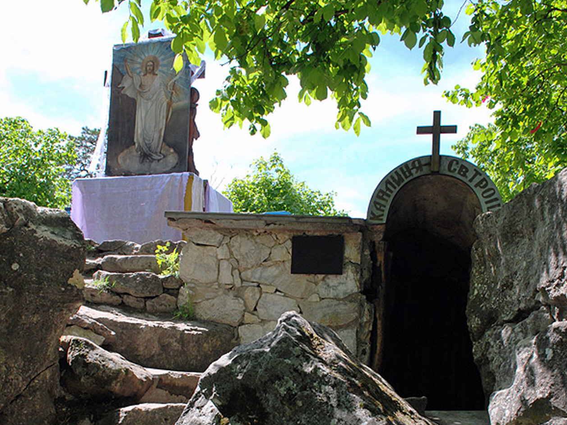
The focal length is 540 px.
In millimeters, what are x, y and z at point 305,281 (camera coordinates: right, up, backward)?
(231, -728, -5762)

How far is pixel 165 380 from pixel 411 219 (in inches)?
143

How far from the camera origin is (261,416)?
7.09 ft

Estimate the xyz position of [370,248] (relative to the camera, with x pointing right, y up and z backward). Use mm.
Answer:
(926, -388, -5812)

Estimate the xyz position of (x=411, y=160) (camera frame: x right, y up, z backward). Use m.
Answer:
(1.25, 0.51, -5.33)

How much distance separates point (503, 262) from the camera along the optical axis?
3.58 metres

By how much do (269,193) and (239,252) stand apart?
1369 centimetres

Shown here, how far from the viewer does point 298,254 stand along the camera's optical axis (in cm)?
575

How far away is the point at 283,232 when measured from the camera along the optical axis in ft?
19.0

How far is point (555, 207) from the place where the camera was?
2912 millimetres

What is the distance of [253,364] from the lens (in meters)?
2.25

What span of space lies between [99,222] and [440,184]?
6.31m

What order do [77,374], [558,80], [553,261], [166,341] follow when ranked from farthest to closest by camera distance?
[558,80] > [166,341] > [77,374] > [553,261]

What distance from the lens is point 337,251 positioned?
5.73 meters

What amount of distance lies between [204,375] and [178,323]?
121 inches

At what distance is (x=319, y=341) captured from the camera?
8.12 ft

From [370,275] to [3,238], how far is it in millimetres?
3678

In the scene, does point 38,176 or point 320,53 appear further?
point 38,176

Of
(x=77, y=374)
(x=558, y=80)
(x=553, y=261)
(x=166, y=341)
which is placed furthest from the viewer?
(x=558, y=80)

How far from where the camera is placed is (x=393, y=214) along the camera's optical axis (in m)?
6.12

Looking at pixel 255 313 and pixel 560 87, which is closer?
pixel 255 313

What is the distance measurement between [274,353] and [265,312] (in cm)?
348

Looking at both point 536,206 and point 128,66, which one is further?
point 128,66
